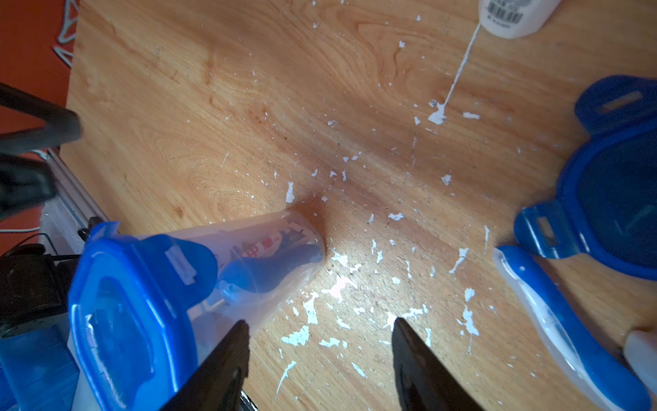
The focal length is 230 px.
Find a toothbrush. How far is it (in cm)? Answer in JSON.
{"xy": [512, 259], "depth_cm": 14.6}
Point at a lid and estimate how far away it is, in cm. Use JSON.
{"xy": [138, 284], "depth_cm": 8.6}
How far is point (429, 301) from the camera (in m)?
0.181
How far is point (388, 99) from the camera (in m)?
0.182
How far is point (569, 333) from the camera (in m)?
0.136
